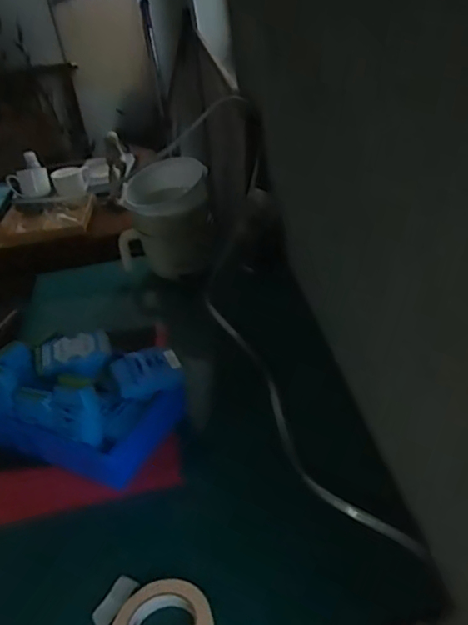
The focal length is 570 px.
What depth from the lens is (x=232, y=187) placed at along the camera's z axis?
1.356 meters

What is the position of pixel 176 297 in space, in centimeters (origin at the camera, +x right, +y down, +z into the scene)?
(-13.4, -3.6, 133.1)

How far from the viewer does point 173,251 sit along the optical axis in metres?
1.240

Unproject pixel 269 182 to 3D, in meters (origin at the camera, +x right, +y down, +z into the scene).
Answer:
(0.081, -0.298, 1.296)

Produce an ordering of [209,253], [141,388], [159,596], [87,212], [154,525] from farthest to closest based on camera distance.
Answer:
[87,212] > [209,253] > [141,388] > [154,525] > [159,596]

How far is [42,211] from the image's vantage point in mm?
1624

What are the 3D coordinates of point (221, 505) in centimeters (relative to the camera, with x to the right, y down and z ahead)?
(-1.8, 27.0, 79.3)

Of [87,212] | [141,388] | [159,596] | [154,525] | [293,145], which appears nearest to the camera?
[159,596]

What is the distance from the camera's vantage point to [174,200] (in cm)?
124.8

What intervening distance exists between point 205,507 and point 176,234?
2.031 ft

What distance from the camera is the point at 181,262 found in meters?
1.259

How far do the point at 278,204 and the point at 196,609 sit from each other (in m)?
0.879

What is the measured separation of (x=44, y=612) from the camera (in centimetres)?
66.4

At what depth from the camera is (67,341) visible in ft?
3.016

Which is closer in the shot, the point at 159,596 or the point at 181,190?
the point at 159,596

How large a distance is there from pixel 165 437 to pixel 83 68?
227.7 cm

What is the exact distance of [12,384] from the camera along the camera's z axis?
88.7 cm

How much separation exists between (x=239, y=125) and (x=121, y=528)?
3.064 feet

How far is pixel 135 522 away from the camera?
0.759 metres

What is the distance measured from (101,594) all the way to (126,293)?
0.771 m

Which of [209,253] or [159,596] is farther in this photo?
[209,253]

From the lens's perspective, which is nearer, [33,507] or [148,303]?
[33,507]

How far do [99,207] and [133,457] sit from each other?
3.573ft
